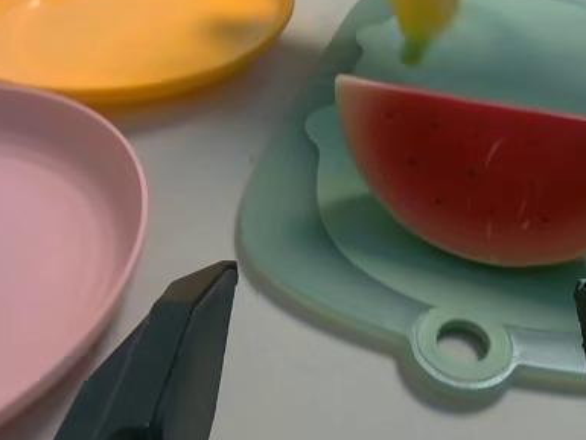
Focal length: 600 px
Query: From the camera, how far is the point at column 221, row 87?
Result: 0.335 m
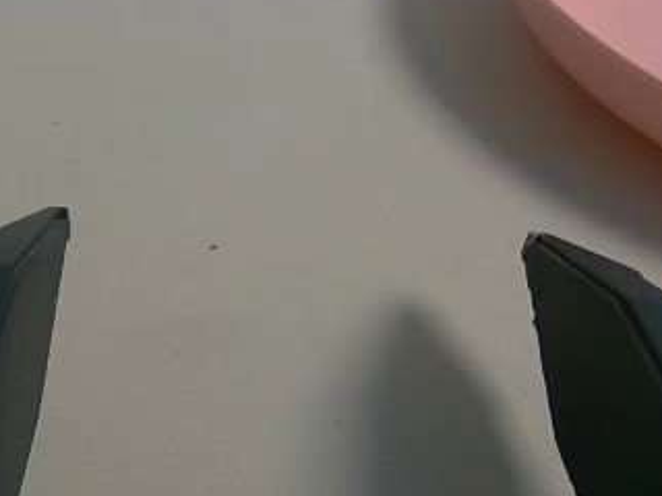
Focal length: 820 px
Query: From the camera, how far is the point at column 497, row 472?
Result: 0.137 m
